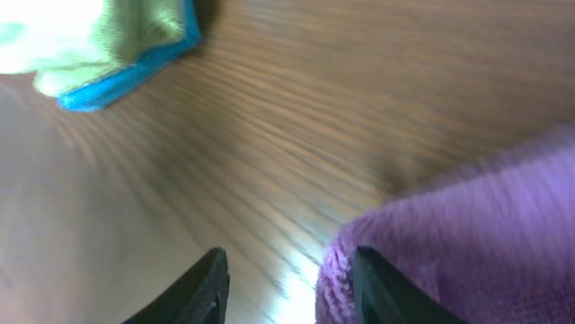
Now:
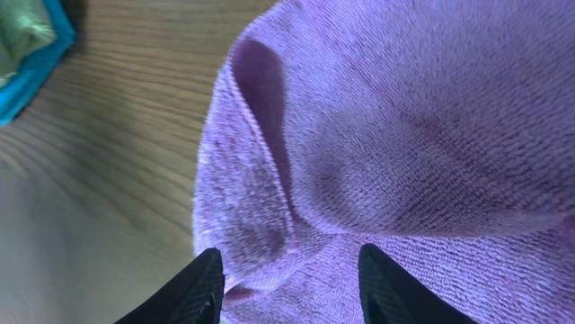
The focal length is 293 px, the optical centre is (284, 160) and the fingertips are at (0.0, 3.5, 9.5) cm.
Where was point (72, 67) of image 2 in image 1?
[184, 70]
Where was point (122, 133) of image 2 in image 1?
[223, 152]
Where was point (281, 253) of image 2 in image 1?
out of view
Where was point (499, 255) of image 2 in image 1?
out of view
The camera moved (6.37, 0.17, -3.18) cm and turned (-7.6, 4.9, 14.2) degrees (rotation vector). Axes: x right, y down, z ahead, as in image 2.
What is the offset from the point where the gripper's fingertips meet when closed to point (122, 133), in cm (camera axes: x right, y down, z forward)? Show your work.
In image 1: (223, 152)
Lens distortion: small
Without the rotation = (223, 152) rotated by (7.6, -4.9, -14.2) degrees = (191, 131)
Parallax in x = 191 - 122 = 69 px
Pixels from centre = 191 - 284 = -93 px
Depth = (focal length · move right - pixels from centre · move ahead) / parallax = (293 · 6.37 - (-93) · (-3.18)) / 69 = (1866.41 - 295.74) / 69 = 1570.67 / 69 = 22.8 cm
Right of the camera ≈ -12.8 cm
Down from the camera ≈ -2.1 cm
Offset = (right, down, depth) - fingertips = (-12.8, -2.1, 22.8) - (0.0, 3.5, 9.5) = (-12.8, -5.6, 13.3) cm
Is that point where the fingertips would close? no
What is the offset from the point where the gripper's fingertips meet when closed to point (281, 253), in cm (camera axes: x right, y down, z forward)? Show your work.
In image 1: out of view, so can't triangulate
Estimated depth ≈ 14.0 cm
Right of the camera = (x - centre x) · depth / focal length = (281 - 284) · 14.0 / 293 = -0.1 cm
Down from the camera = (y - centre y) · depth / focal length = (253 - 160) · 14.0 / 293 = 4.4 cm
Offset = (right, down, depth) - fingertips = (-0.1, 4.4, 14.0) - (0.0, 3.5, 9.5) = (-0.1, 0.9, 4.5) cm
Is that point where the fingertips would close? no
